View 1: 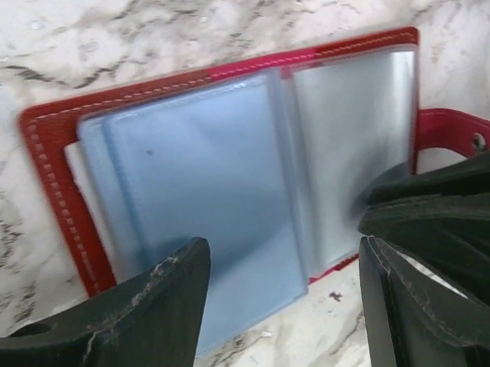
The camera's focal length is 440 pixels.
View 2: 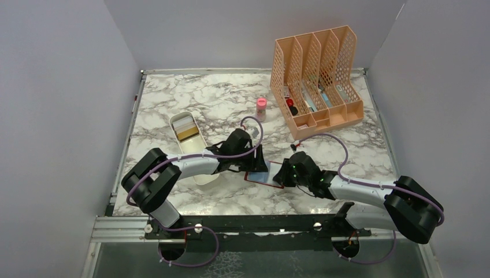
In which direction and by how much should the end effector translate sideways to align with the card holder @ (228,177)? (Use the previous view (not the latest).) 0.8 in to the left.
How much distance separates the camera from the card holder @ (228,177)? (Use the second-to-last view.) 6.0 in.
